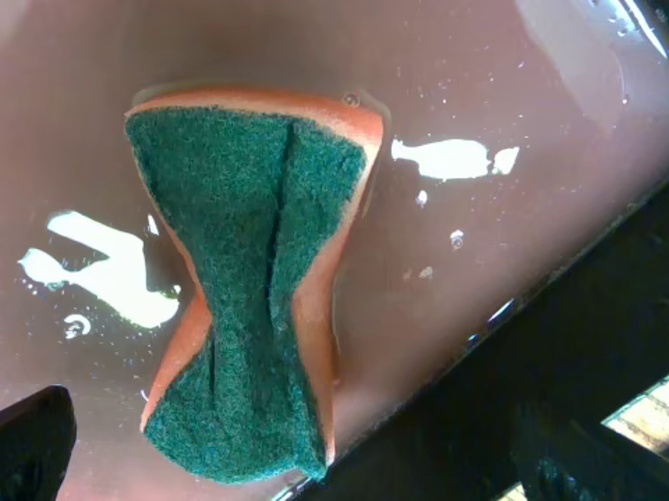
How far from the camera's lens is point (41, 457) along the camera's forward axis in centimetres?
7.8

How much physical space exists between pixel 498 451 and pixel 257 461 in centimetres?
5.8

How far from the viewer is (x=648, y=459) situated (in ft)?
0.23

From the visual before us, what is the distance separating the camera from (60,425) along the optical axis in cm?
8.5

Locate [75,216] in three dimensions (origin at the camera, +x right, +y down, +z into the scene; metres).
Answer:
(-0.066, -0.009, 0.110)

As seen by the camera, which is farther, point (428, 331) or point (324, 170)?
point (428, 331)

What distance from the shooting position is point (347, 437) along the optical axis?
143 millimetres

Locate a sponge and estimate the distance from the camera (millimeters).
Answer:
(244, 279), 97 millimeters

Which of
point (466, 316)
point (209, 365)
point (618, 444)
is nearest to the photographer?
point (618, 444)

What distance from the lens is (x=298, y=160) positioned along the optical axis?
0.287 feet

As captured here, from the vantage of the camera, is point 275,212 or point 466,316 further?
point 466,316

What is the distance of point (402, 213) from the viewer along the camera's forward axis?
4.64 inches

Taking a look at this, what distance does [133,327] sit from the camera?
12.4cm

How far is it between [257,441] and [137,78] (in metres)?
0.09

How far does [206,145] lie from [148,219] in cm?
3.7

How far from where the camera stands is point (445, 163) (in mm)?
114

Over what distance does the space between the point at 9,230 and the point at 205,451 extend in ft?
0.25

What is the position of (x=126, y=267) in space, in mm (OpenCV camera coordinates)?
(-56, 5, 117)
